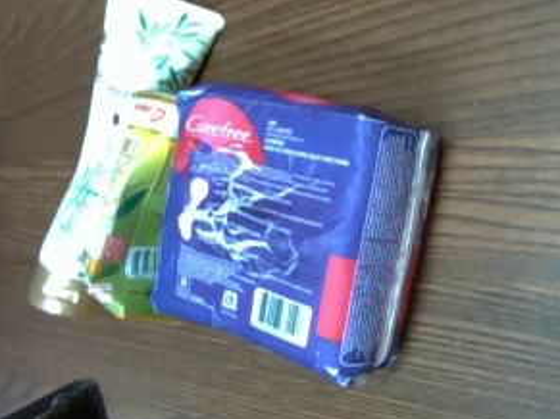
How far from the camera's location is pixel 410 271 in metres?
0.298

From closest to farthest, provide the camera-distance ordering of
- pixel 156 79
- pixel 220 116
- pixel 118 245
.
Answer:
1. pixel 220 116
2. pixel 118 245
3. pixel 156 79

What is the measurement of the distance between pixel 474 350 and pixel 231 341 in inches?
6.13

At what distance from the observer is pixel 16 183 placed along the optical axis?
21.33 inches

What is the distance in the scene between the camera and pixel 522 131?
0.908ft

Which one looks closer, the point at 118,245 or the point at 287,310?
the point at 287,310

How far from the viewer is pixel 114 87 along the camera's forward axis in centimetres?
41.2

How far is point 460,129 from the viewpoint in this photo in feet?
0.975

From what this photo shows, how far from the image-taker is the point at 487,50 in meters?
0.290

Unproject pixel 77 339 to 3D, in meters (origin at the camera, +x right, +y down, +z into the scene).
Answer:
(-0.139, 0.092, 0.482)

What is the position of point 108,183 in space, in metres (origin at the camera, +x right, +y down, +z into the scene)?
(-0.100, -0.016, 0.404)

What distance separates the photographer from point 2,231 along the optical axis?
550 mm

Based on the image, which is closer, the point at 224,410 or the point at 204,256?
the point at 204,256

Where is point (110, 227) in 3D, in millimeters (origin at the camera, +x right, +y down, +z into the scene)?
(-89, 10, 365)

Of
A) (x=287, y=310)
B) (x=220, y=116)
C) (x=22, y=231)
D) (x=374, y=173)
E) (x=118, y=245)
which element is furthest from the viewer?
(x=22, y=231)

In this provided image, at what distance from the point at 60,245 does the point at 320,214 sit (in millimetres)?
209

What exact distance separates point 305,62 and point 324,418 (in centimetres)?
19.9

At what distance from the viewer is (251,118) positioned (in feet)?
1.010

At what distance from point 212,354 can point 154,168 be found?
0.120 m

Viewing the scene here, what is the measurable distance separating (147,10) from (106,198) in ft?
0.393

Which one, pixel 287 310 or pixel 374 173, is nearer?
pixel 374 173

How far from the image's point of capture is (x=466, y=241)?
0.293 meters

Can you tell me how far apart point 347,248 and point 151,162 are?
136 millimetres
